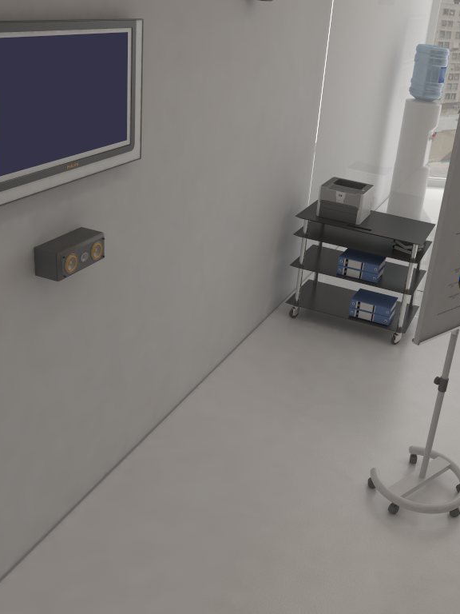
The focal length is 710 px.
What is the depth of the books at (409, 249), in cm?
540.2
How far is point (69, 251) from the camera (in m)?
2.801
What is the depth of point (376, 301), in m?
5.535
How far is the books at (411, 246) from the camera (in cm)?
539.8
